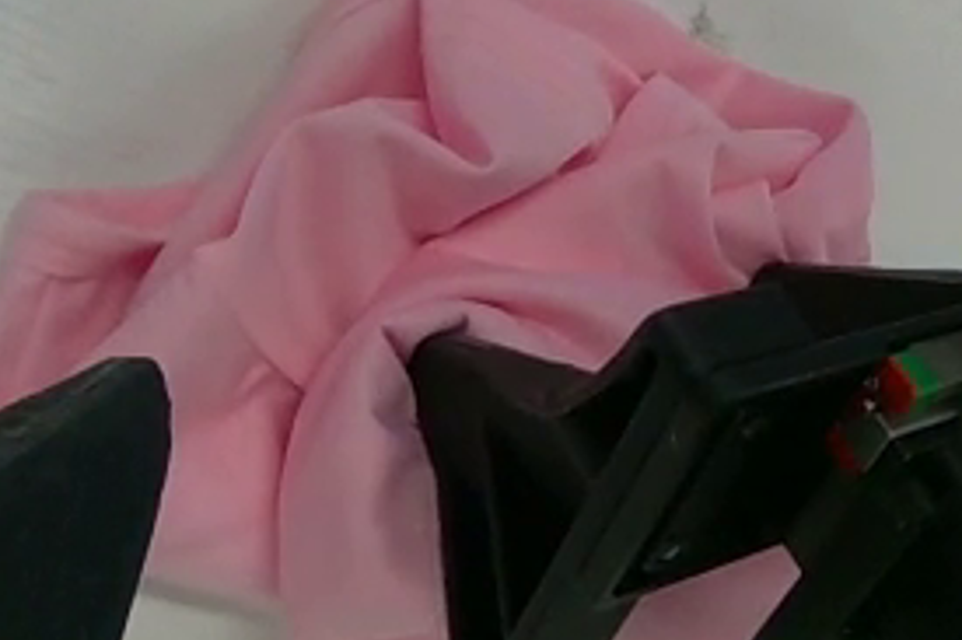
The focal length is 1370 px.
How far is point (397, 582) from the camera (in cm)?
27.1
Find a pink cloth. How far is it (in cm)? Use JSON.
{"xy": [494, 148], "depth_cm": 30.5}
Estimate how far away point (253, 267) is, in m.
0.282
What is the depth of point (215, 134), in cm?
30.7
